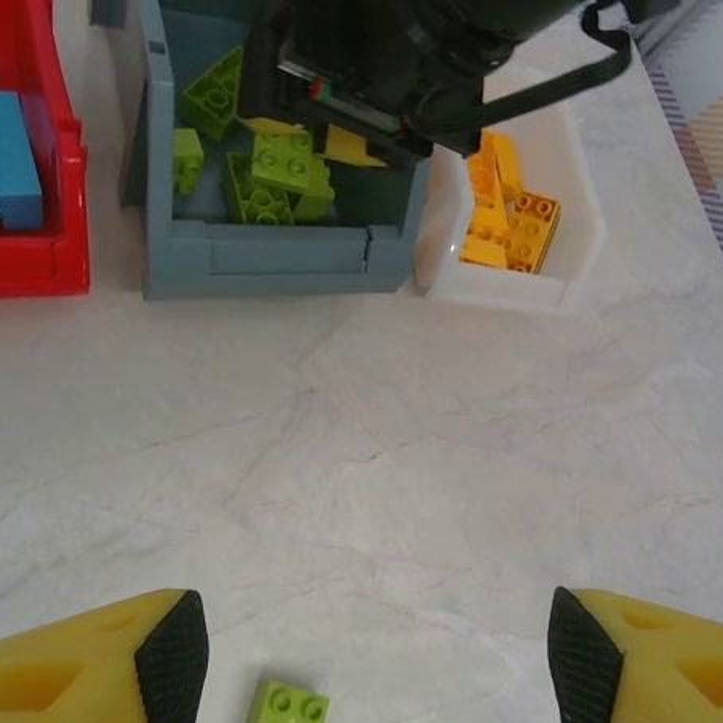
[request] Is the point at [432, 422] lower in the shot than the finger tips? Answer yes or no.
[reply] no
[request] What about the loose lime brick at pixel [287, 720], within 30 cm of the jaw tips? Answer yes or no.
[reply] yes
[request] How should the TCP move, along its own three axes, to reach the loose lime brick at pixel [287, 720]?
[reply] left 4.0 cm, then down 19.1 cm, then forward 12.2 cm
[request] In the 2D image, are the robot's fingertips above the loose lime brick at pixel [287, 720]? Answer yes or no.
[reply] yes
